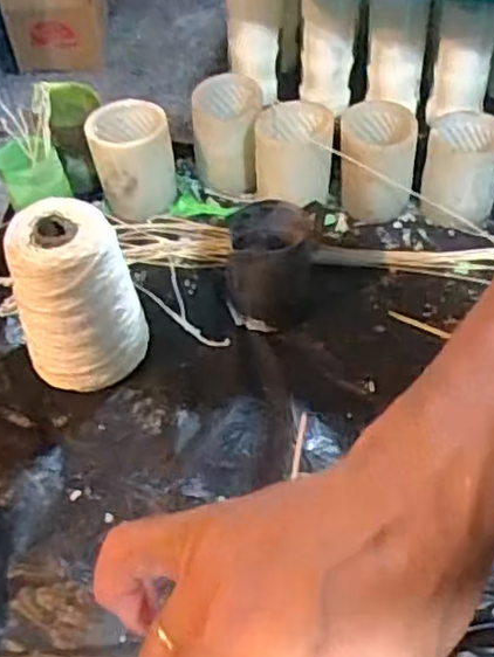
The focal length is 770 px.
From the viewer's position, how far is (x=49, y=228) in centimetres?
71.4

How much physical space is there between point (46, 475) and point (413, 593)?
57.8cm

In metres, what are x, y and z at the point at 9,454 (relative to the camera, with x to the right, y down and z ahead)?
(-0.231, 0.123, 0.781)

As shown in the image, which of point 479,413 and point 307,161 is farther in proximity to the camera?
point 307,161

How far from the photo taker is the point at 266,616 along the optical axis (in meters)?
0.233

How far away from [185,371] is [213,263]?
0.154 meters

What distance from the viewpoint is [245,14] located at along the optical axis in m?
0.926

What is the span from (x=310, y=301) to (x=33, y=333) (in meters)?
0.287

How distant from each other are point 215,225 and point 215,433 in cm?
30.1

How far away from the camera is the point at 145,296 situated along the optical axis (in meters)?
0.882

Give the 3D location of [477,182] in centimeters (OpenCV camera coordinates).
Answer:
(26.1, -16.5, 85.7)

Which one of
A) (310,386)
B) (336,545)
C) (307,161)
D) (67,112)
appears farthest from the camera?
(67,112)

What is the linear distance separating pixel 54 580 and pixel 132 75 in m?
2.189

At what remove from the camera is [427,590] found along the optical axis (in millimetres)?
237

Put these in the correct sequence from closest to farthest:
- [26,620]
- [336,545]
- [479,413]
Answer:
1. [336,545]
2. [479,413]
3. [26,620]

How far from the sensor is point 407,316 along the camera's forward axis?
0.845m

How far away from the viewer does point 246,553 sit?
0.249 meters

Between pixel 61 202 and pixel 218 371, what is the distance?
232 millimetres

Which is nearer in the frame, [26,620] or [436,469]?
[436,469]

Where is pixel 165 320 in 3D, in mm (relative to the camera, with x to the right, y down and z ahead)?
(-89, -9, 867)

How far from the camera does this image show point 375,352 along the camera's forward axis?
2.677ft

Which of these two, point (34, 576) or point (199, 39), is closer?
point (34, 576)

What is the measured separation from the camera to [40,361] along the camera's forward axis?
811 mm
